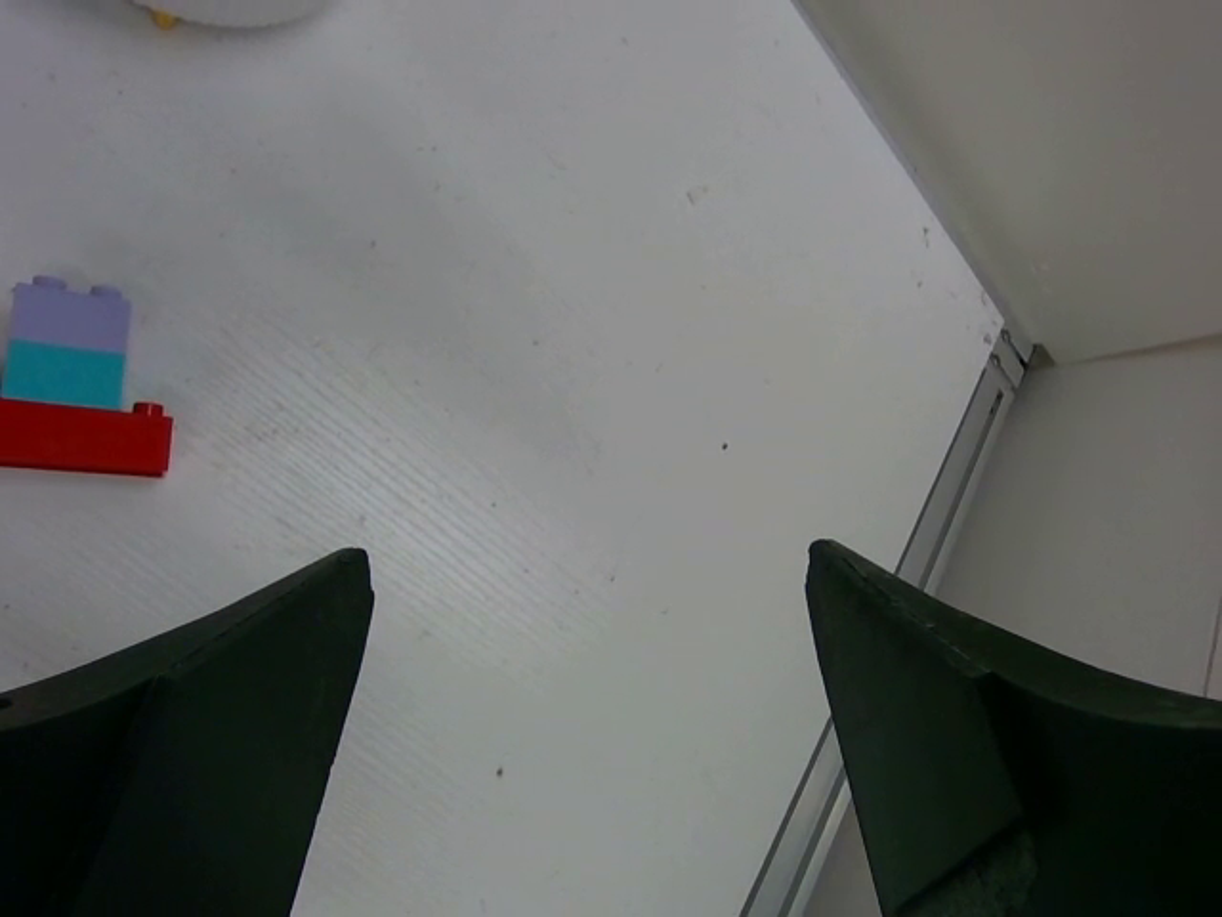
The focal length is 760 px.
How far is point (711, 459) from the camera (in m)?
0.429
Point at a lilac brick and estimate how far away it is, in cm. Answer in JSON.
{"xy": [71, 304], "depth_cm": 24.7}
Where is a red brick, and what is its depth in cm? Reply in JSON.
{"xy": [83, 436], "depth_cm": 24.5}
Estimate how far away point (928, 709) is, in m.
0.091
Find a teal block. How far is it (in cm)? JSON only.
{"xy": [67, 367], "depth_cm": 24.4}
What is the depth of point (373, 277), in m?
0.333
